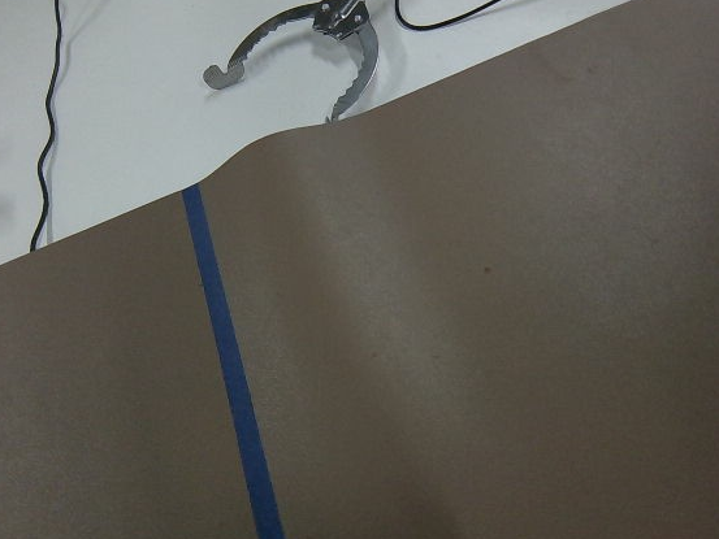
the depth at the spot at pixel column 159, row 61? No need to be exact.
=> About 56 centimeters.
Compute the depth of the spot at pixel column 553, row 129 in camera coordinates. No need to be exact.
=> About 29 centimeters.
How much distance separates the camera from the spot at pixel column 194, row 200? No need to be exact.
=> About 33 centimeters.
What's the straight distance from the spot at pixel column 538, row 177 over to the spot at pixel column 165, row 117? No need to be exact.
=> About 35 centimeters.
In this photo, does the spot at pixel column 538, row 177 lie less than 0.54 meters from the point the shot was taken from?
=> Yep.
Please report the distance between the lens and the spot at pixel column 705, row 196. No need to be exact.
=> About 26 centimeters.
